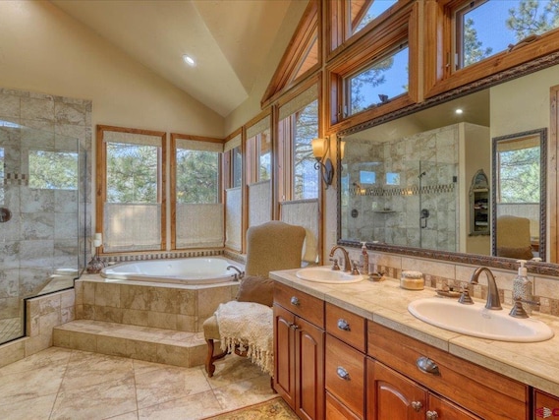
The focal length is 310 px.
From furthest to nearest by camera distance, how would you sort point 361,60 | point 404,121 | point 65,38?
1. point 65,38
2. point 361,60
3. point 404,121

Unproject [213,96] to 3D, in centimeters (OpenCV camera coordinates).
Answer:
(-95, -162, 443)

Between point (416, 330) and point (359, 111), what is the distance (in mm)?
1718

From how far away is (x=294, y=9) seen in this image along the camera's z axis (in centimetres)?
295

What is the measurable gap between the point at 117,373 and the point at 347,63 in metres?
3.09

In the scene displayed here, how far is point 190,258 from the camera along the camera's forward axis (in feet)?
15.0

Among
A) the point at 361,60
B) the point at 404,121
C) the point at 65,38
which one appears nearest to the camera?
the point at 404,121

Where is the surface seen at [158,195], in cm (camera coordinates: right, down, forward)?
(-177, -22, 451)

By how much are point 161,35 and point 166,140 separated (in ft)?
4.66

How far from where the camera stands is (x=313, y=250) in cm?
274

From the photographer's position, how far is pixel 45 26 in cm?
379

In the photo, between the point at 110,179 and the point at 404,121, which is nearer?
the point at 404,121

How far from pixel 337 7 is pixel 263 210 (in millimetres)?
2152

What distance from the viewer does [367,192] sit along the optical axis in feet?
7.19

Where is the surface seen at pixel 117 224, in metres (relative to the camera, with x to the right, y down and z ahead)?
(-2.24, 0.20, 4.27)

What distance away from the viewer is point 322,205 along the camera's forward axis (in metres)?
2.63

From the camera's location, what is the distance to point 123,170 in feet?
14.3

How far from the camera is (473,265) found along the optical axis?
57.6 inches

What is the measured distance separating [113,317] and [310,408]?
2.43m

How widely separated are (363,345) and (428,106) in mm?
1321

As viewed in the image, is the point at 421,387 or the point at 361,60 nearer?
the point at 421,387

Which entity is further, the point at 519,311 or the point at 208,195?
the point at 208,195

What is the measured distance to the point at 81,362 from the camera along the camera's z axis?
9.01 feet
